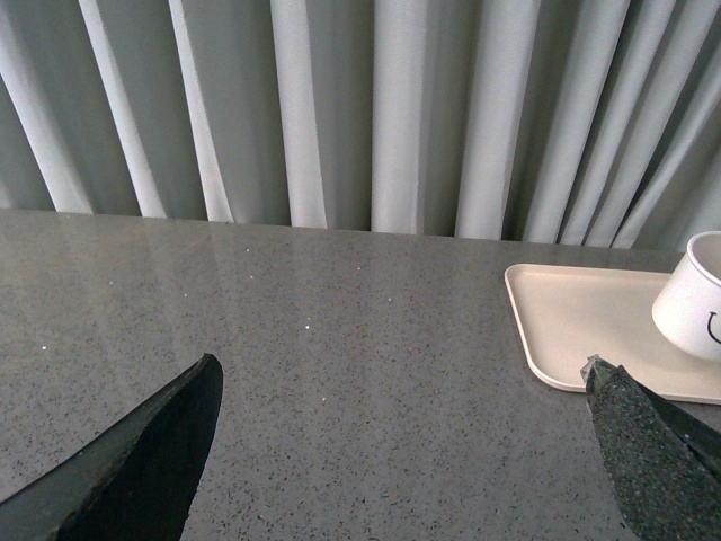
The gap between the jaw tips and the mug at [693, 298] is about 39 centimetres.
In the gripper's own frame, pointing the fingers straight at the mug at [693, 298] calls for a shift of 28 centimetres to the right and 14 centimetres down.
